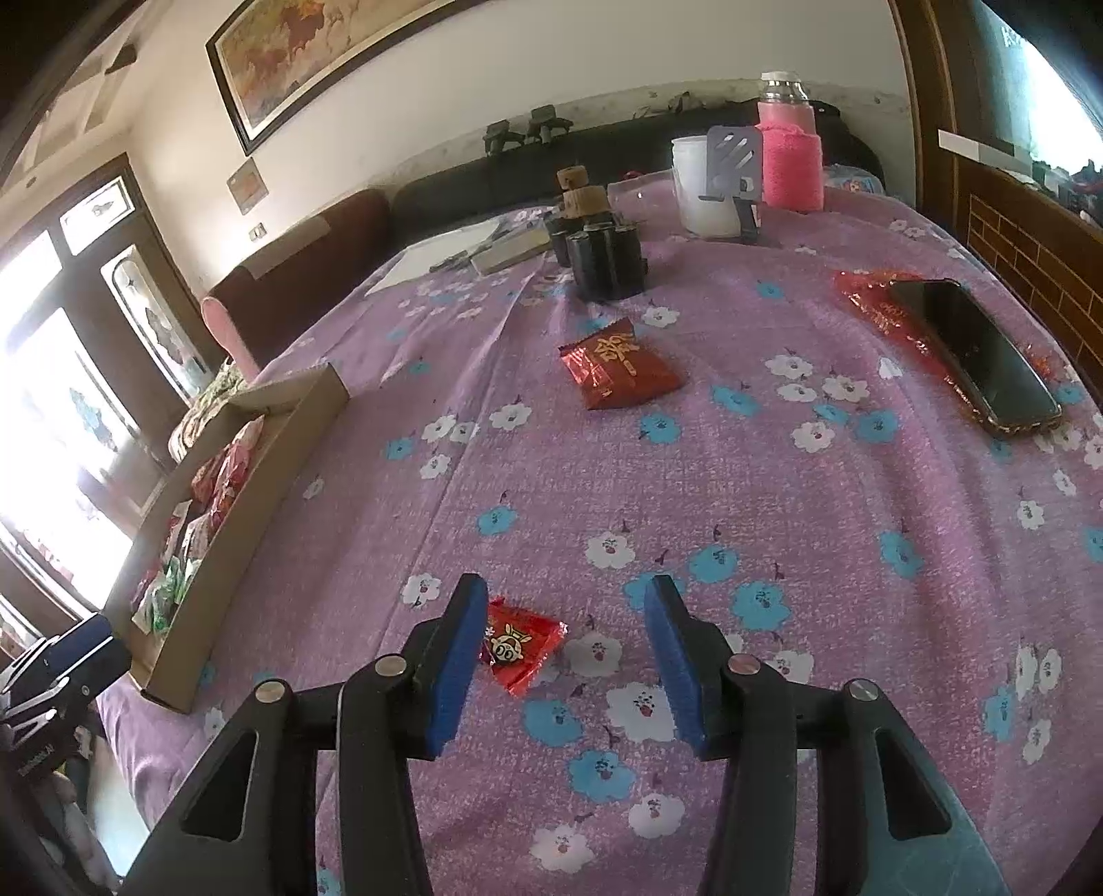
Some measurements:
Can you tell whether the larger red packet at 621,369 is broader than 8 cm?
no
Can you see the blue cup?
no
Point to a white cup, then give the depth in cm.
700,187, 32 cm
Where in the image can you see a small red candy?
524,645
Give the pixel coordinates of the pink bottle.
790,156
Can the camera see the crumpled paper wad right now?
no
